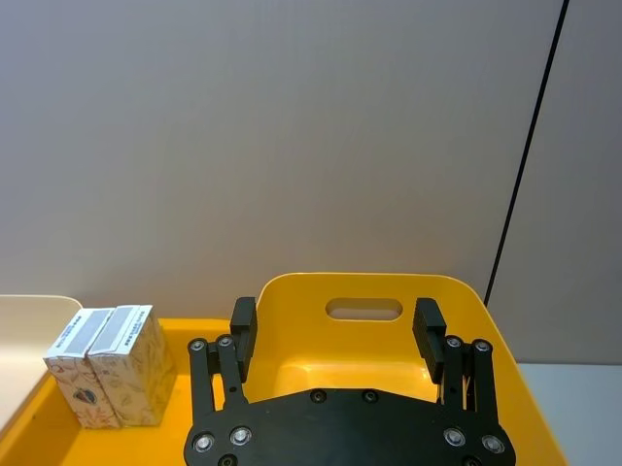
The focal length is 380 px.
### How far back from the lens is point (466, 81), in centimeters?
~28.4 centimeters

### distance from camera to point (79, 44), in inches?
~11.2 inches

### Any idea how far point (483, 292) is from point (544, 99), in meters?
~0.190 meters

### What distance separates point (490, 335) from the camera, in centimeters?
~32.2 centimeters

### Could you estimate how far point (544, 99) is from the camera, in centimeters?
~28.8 centimeters

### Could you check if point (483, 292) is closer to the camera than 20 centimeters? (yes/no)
no

